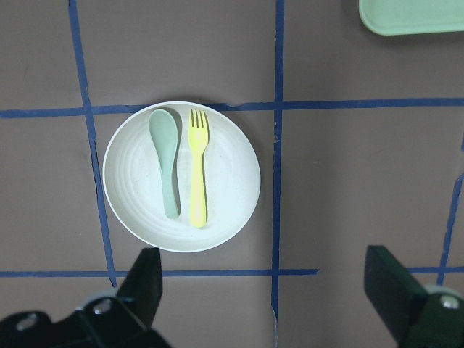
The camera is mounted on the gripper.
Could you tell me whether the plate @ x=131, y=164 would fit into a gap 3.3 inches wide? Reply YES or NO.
NO
